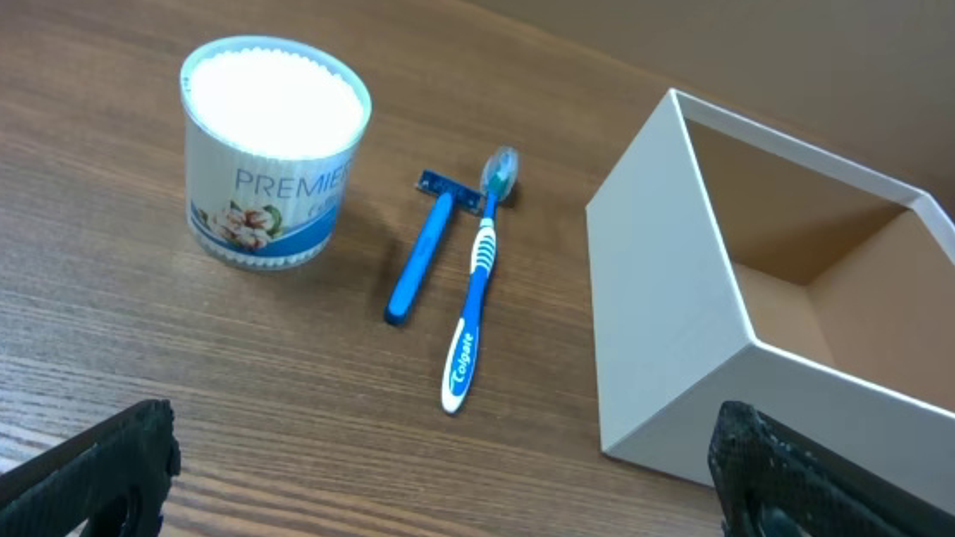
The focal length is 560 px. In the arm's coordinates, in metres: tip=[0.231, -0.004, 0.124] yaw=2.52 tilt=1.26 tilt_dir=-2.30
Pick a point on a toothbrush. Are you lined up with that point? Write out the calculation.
Toothbrush: at (472, 308)
Going straight down, the gripper lands: below the picture
Gap right in the picture ≈ 0.057 m
Gap up in the picture ≈ 0.132 m
Picture right, in the arm's axes = (cos(yaw), sin(yaw)) = (cos(2.52), sin(2.52)) = (-0.813, 0.582)
Picture up, in the arm's axes = (-sin(yaw), cos(yaw)) = (-0.582, -0.813)
Move = gap right × picture right + gap up × picture up = 0.057 × (-0.813, 0.582) + 0.132 × (-0.582, -0.813) = (-0.123, -0.074) m
New position = tip + move = (0.231, -0.004) + (-0.123, -0.074) = (0.108, -0.078) m
Distance to move = √((-0.123)² + (-0.074)²) = 0.144 m
Lined up (within 0.02 m)? 0.144 ≥ 0.02, so no
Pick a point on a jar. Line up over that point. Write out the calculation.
Jar: at (276, 154)
Going straight down, the gripper lands: below the picture
Gap right in the picture ≈ -0.051 m
Gap up in the picture ≈ 0.135 m
Picture right, in the arm's axes = (cos(yaw), sin(yaw)) = (cos(2.52), sin(2.52)) = (-0.813, 0.582)
Picture up, in the arm's axes = (-sin(yaw), cos(yaw)) = (-0.582, -0.813)
Move = gap right × picture right + gap up × picture up = -0.051 × (-0.813, 0.582) + 0.135 × (-0.582, -0.813) = (-0.037, -0.139) m
New position = tip + move = (0.231, -0.004) + (-0.037, -0.139) = (0.194, -0.143) m
Distance to move = √((-0.037)² + (-0.139)²) = 0.144 m
Lined up to begin with (within 0.02 m)? 0.144 ≥ 0.02, so no
